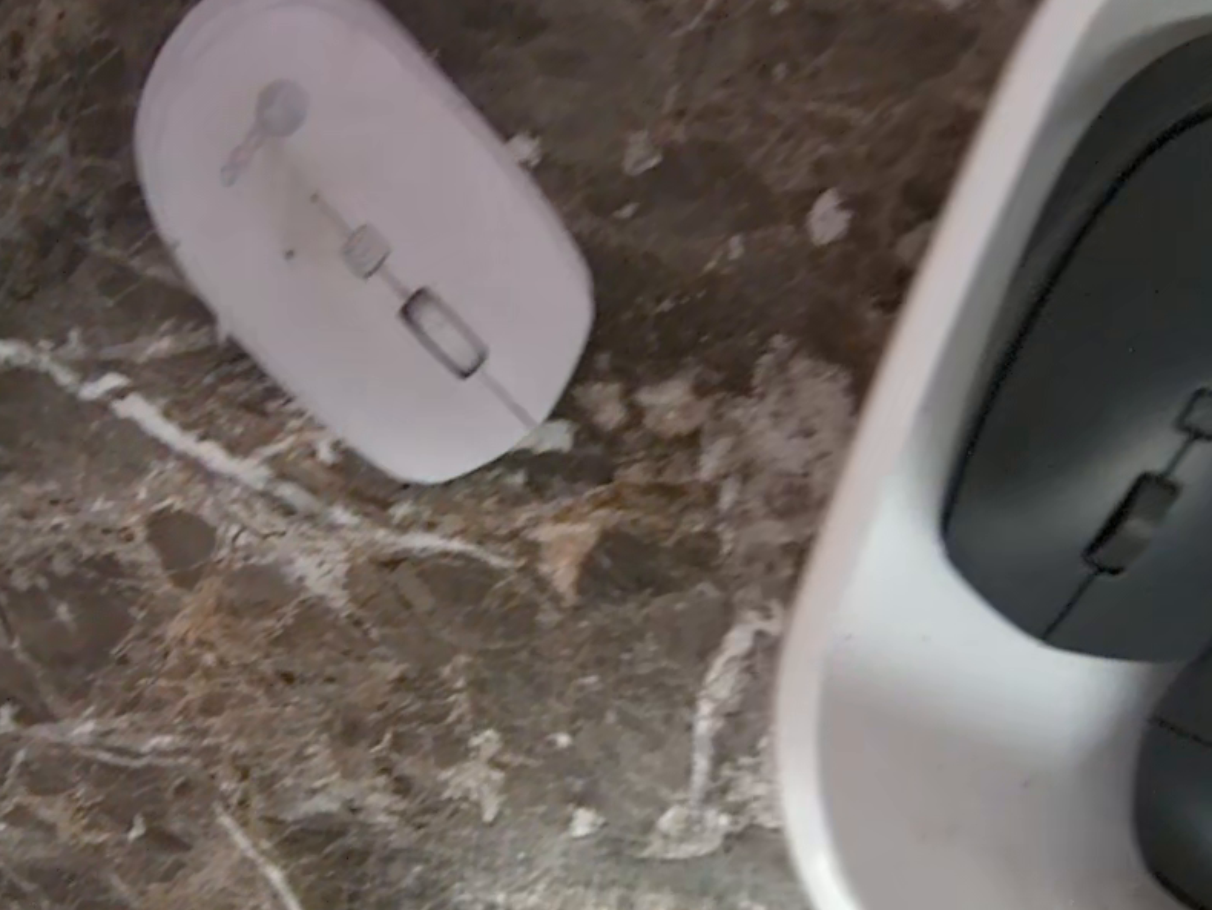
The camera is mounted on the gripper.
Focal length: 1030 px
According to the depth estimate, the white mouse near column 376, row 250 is 18.2 cm from the camera.
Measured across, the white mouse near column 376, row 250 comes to 5.8 cm.
